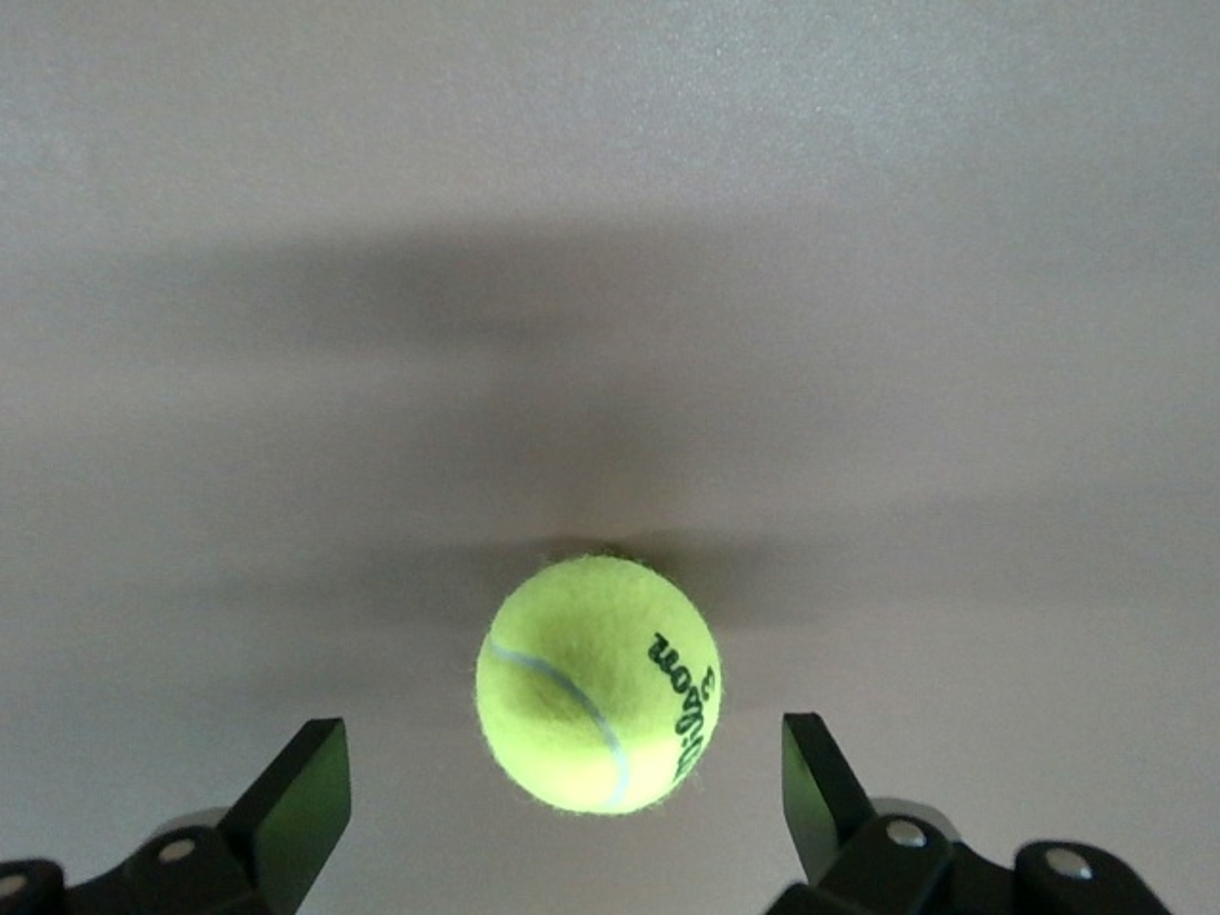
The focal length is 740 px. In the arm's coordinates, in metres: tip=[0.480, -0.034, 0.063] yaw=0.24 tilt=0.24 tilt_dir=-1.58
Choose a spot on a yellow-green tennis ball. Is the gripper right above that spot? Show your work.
Yellow-green tennis ball: at (599, 658)
Spot straight below the gripper: (573, 680)
Error right in the image ≈ 0.006 m
Error up in the image ≈ 0.004 m
Image right, in the arm's axes = (cos(yaw), sin(yaw)) = (cos(0.24), sin(0.24)) = (0.971, 0.238)
Image up, in the arm's axes = (-sin(yaw), cos(yaw)) = (-0.238, 0.971)
Move = error right * image right + error up * image up = 0.006 * (0.971, 0.238) + 0.004 * (-0.238, 0.971) = (0.005, 0.005) m
New position = tip + move = (0.480, -0.034) + (0.005, 0.005) = (0.485, -0.029) m
Length of the move = sqrt(0.005^2 + 0.005^2) = 0.007 m
Lined up (within 0.02 m)? 0.007 < 0.02, so yes
